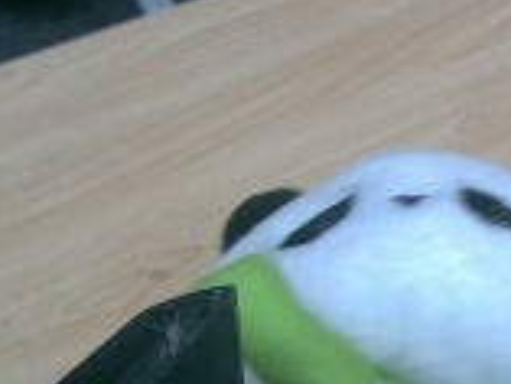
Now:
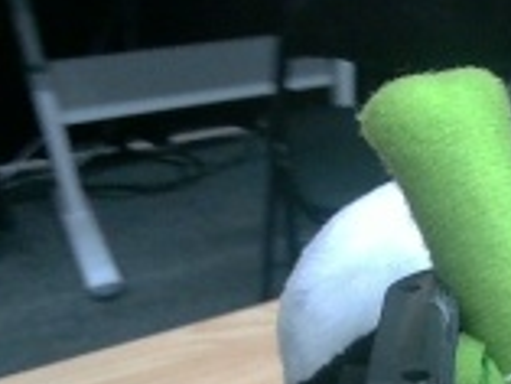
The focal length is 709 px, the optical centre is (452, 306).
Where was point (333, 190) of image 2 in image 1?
out of view
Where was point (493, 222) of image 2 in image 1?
moved
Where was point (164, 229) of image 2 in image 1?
out of view
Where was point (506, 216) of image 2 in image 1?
moved
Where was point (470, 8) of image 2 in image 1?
out of view
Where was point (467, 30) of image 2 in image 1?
out of view
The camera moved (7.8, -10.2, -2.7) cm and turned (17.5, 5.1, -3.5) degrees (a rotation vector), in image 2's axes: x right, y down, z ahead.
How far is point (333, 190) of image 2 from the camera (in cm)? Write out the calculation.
Match in image 1: out of view, so can't triangulate
Estimated depth ≈ 111.4 cm
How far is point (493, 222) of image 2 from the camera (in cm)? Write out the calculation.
Match in image 1: it moved, so can't triangulate
Estimated depth ≈ 8.9 cm
